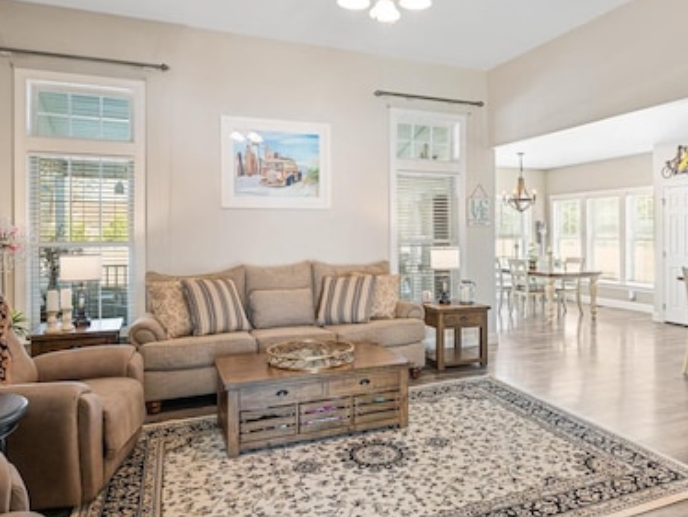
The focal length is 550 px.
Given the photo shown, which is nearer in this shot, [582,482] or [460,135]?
[582,482]

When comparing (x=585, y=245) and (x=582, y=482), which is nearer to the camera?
(x=582, y=482)

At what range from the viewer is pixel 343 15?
15.2 feet

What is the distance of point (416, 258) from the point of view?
595 cm

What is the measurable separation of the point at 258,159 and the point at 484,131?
8.51ft

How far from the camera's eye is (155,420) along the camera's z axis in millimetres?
4168

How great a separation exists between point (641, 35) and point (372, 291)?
3143 millimetres

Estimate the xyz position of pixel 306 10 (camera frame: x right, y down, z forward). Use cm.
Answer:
(-30, -209, 453)

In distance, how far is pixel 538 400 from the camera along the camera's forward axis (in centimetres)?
415

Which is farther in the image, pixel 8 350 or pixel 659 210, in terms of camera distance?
pixel 659 210

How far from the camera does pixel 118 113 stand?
4928mm

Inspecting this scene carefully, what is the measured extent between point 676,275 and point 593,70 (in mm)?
4040

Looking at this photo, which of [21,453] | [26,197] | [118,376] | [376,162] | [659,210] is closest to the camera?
[21,453]

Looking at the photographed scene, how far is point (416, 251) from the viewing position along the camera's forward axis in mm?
5942

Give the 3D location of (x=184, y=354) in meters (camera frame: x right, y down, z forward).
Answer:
(-1.13, 0.68, 4.27)

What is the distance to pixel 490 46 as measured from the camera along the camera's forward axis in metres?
5.25

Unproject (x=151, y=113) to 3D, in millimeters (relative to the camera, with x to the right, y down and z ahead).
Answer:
(-1645, -1283, 4938)

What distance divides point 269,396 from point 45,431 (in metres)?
1.15

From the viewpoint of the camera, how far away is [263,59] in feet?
17.3

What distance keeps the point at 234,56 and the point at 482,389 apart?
372 cm

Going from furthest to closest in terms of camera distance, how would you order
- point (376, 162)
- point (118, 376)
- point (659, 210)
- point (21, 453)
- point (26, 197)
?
point (659, 210) → point (376, 162) → point (26, 197) → point (118, 376) → point (21, 453)

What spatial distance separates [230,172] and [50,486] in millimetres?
3030

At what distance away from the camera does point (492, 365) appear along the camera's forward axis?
532 centimetres
